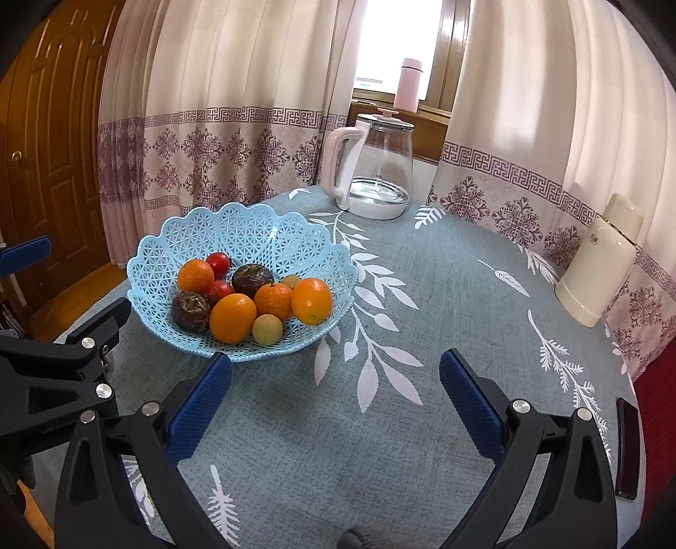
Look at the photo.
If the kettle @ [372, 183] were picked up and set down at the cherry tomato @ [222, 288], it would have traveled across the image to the left.
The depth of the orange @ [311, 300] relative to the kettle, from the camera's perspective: closer.
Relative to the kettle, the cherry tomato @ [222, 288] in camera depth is closer.
